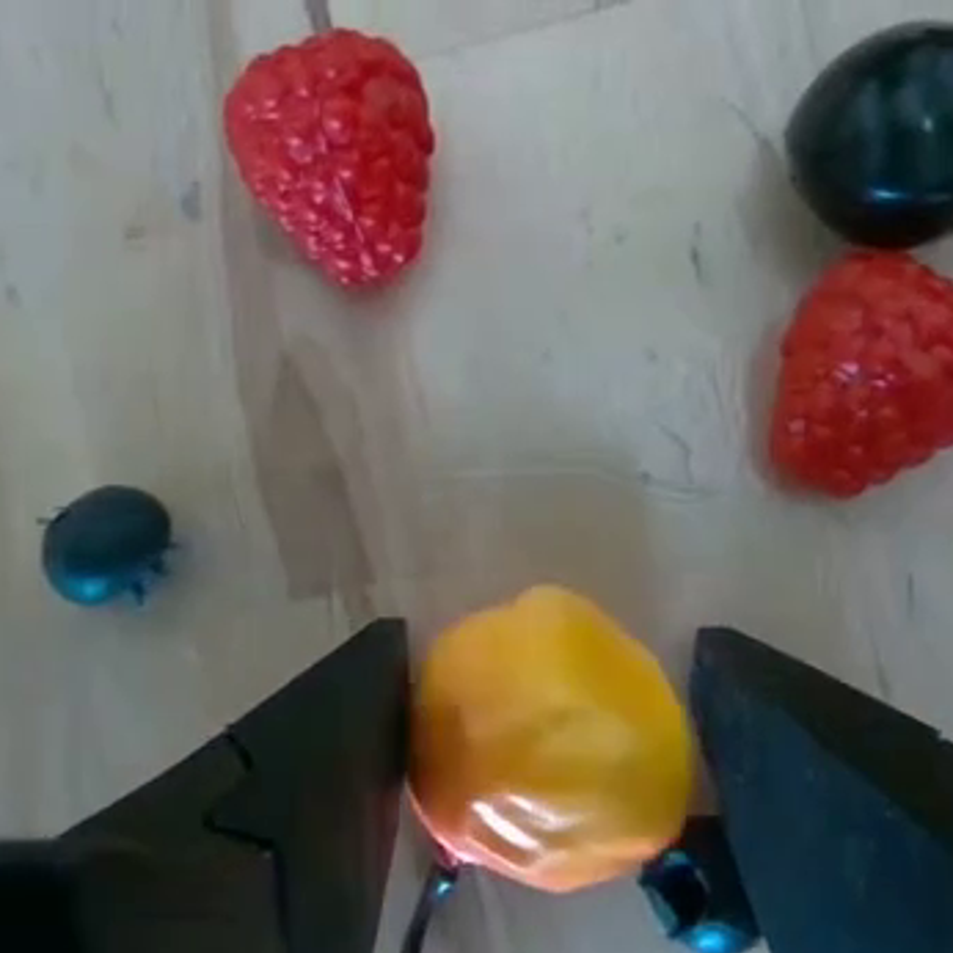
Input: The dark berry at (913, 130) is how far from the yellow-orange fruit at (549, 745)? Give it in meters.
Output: 0.072 meters.
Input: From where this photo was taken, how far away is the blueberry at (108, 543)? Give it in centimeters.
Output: 10.2 centimeters.
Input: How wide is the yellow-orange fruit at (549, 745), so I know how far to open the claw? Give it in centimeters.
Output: 3.1 centimeters.
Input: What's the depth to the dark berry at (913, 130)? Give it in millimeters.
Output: 90 millimeters.
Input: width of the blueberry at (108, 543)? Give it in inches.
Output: 0.6 inches.
